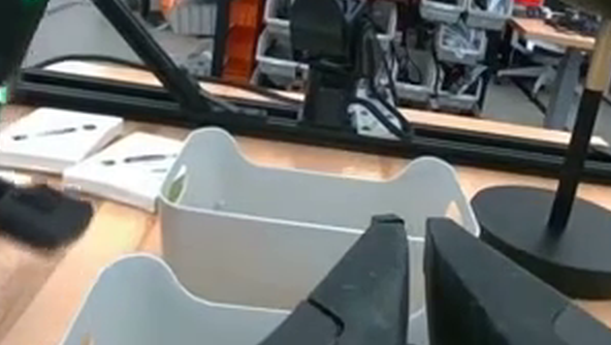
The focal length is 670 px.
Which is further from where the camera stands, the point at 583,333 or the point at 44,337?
the point at 44,337

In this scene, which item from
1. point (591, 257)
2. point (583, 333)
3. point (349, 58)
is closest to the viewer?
point (583, 333)

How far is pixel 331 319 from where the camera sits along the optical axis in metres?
0.071

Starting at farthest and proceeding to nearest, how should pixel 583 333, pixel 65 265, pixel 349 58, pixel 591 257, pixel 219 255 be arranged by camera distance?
1. pixel 349 58
2. pixel 591 257
3. pixel 65 265
4. pixel 219 255
5. pixel 583 333

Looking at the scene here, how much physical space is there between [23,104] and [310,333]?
0.717 m

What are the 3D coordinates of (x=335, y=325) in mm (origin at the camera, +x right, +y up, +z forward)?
(3, -16, 69)

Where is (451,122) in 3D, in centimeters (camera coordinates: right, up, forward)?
(18.3, 6.2, 82.1)

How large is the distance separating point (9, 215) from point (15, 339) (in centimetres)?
7.9

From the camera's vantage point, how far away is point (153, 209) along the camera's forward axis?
528mm

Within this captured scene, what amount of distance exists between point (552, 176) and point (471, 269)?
68.3 centimetres

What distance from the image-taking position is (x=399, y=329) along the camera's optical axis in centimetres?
7.0

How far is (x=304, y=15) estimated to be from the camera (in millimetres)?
669

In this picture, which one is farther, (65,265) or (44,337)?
(65,265)

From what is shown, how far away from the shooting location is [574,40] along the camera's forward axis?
2.126 meters

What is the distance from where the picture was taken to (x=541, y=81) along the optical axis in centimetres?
340.0

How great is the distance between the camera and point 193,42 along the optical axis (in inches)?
109.66

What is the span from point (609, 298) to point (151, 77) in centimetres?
56.4

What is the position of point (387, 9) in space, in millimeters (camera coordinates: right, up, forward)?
(276, 548, 2198)

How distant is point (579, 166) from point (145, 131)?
41.6 cm

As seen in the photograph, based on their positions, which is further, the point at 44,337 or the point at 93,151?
the point at 93,151

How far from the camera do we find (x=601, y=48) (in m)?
0.500

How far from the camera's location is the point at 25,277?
17.32 inches

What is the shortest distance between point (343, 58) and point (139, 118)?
0.225m
